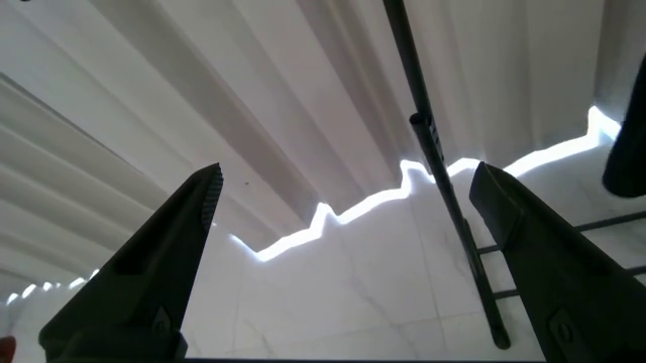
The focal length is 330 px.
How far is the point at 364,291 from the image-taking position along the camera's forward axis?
1.102 meters

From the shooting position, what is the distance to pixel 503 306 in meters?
0.927

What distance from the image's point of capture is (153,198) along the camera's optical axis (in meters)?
1.335

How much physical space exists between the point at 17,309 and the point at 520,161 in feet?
8.711

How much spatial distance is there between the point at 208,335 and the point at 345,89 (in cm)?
106.0

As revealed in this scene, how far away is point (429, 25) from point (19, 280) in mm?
2419

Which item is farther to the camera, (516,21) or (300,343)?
(300,343)

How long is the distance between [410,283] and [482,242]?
0.264 m

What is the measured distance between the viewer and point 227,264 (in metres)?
1.400

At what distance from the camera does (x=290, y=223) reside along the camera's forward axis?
1.350 m

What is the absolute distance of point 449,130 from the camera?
3.591 feet

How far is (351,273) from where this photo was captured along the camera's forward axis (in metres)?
1.153

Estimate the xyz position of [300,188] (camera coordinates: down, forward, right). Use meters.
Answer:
(0.023, 1.306, -0.075)

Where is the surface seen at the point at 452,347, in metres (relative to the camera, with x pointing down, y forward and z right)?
(0.463, 0.918, 0.374)

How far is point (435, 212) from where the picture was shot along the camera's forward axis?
3.715 feet

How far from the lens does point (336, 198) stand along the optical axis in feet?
4.277

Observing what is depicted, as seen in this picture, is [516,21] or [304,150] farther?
[304,150]

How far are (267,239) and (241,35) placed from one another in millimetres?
818

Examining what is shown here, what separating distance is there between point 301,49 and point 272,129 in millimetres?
305

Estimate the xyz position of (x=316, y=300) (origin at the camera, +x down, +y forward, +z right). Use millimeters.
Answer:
(417, 1158, -10)

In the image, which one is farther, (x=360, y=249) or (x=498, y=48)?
(x=360, y=249)
